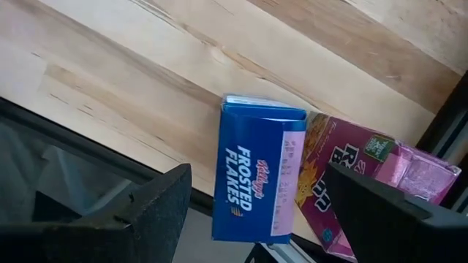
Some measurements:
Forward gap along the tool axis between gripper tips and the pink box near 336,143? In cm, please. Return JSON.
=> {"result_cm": 5.6}
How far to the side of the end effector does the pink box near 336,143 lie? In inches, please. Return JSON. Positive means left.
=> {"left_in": -2.3}
